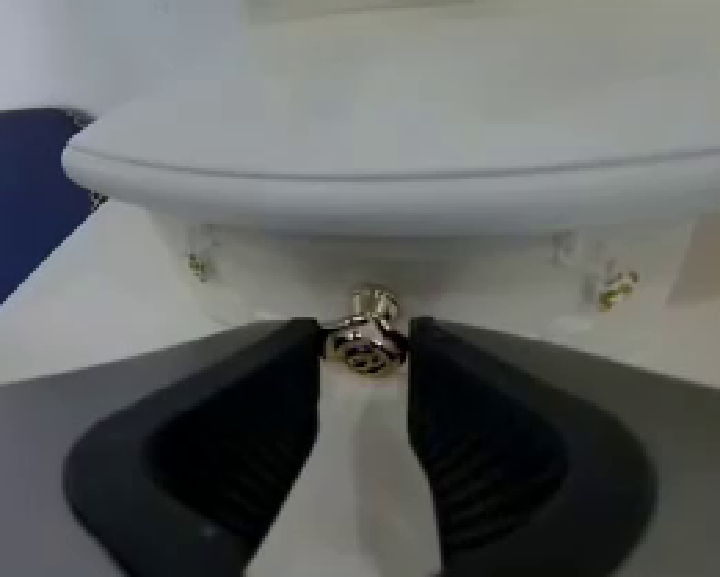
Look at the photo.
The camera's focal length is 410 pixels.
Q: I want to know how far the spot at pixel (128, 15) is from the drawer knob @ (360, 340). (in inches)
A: The distance is about 10.6 in.
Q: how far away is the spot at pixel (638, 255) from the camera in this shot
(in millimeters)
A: Somewhere near 110 mm.
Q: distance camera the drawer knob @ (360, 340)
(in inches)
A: It's about 4.8 in away.
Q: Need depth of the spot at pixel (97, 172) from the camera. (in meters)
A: That's 0.100 m.
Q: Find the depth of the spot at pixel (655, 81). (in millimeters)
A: Estimated at 78 mm.
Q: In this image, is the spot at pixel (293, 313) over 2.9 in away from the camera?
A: yes
